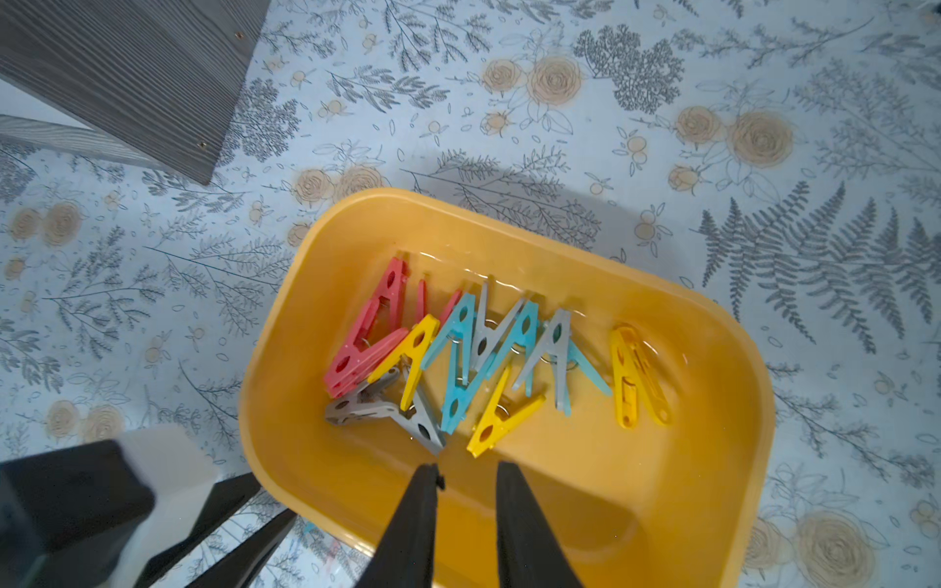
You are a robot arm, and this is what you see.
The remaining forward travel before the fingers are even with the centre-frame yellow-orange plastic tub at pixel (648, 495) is 0.066 meters.
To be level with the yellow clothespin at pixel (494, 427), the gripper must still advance 0.088 meters.
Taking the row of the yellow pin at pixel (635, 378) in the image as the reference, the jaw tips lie below it.
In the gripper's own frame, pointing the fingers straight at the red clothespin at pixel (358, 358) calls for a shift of 0.071 meters left and 0.043 meters down.
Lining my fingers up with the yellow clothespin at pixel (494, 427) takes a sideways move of 0.017 meters right.
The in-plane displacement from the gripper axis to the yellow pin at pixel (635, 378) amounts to 0.100 meters right and 0.042 meters down.
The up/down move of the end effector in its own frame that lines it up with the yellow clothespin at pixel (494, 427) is 0.074 meters down.
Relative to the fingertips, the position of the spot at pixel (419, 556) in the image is lower.
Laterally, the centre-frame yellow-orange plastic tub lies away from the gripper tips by 0.110 meters right.
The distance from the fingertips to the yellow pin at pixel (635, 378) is 0.144 meters.
